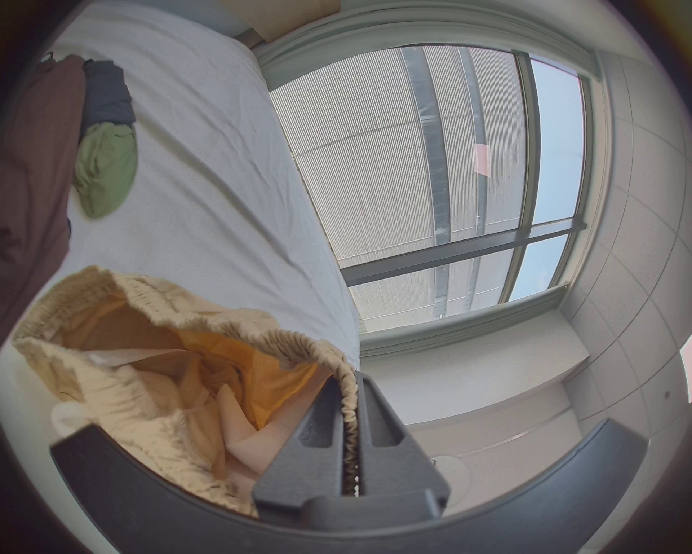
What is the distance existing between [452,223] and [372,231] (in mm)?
624

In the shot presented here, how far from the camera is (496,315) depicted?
5.350ft

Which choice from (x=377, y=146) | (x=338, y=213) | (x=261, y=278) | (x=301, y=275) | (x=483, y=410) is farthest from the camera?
(x=483, y=410)

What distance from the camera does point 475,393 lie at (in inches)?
57.90

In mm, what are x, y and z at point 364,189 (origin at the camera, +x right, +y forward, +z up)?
(125, 1151, 576)

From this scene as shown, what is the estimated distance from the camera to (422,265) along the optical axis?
1.369 meters

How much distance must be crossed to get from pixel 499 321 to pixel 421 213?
1583mm

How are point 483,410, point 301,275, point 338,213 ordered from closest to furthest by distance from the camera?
1. point 301,275
2. point 338,213
3. point 483,410

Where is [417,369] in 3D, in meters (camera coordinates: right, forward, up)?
(0.791, 1.842, -0.999)

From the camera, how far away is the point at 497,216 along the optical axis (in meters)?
1.214

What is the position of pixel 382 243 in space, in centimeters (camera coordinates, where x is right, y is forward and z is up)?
(28.8, 140.9, 25.7)

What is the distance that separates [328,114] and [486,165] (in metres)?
1.091

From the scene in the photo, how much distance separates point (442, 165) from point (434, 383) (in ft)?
6.497

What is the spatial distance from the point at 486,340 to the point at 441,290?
0.999 meters

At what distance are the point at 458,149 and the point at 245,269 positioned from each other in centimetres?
137.4

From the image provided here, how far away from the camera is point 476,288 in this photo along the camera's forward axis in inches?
62.70

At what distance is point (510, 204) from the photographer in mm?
1143

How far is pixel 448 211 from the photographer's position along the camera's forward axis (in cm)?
122.5

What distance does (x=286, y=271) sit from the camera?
598 mm

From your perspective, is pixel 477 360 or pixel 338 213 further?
pixel 477 360

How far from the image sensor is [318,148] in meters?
0.999

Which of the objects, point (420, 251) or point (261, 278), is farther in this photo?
point (420, 251)

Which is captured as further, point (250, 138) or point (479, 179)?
point (479, 179)
